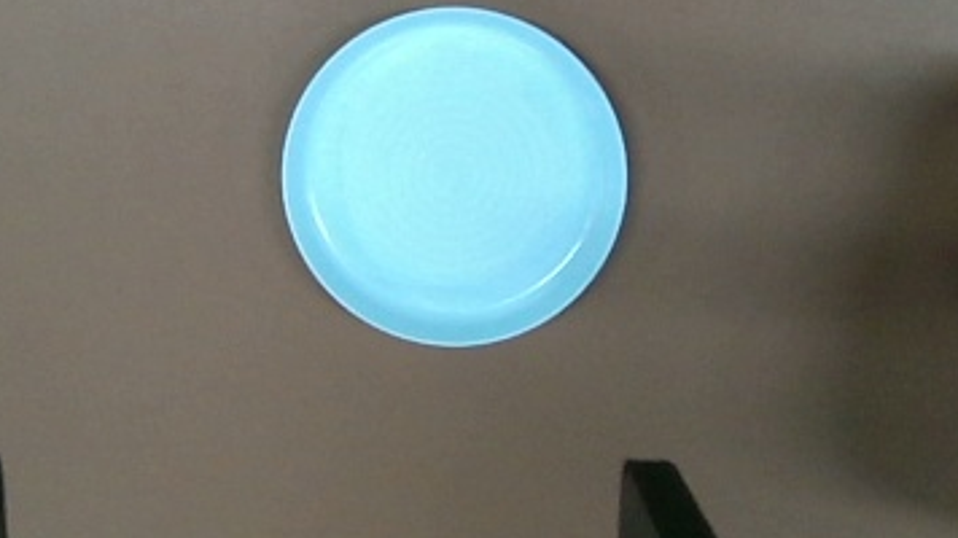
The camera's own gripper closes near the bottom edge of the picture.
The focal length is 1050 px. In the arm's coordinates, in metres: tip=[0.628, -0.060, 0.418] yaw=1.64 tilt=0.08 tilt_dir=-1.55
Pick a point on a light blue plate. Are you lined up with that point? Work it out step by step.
Light blue plate: at (456, 146)
Spot straight below the gripper: (423, 173)
Offset right in the picture ≈ 0.018 m
Offset up in the picture ≈ 0.015 m
Picture right, in the arm's axes = (cos(yaw), sin(yaw)) = (cos(1.64), sin(1.64)) = (-0.069, 0.998)
Picture up, in the arm's axes = (-sin(yaw), cos(yaw)) = (-0.998, -0.069)
Move = offset right × picture right + offset up × picture up = 0.018 × (-0.069, 0.998) + 0.015 × (-0.998, -0.069) = (-0.016, 0.017) m
Goal = tip + move = (0.628, -0.060) + (-0.016, 0.017) = (0.612, -0.043) m
Distance to move = √((-0.016)² + 0.017²) = 0.023 m
Lined up (within 0.02 m)? 0.023 ≥ 0.02, so no
